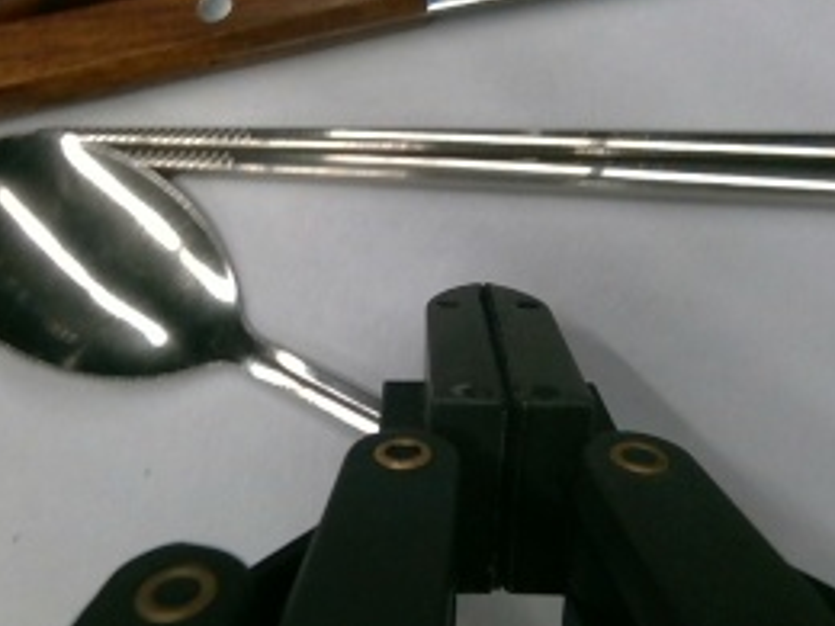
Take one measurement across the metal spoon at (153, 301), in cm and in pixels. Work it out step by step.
Actual size ≈ 3.0 cm
Edge pixels: (124, 373), (193, 207)
Apparent size = sqrt((193 - 124)^2 + (373 - 207)^2) = 180 px
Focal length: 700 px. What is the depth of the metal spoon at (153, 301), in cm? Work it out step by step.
Depth = focal length * actual size / apparent size = 700 * 3.0 / 180 = 11.7 cm
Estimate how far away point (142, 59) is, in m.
0.120
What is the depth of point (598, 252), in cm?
11.5
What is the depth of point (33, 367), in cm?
11.5
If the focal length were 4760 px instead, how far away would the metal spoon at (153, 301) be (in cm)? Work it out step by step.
Depth = focal length * actual size / apparent size = 4760 * 3.0 / 180 = 79.3 cm
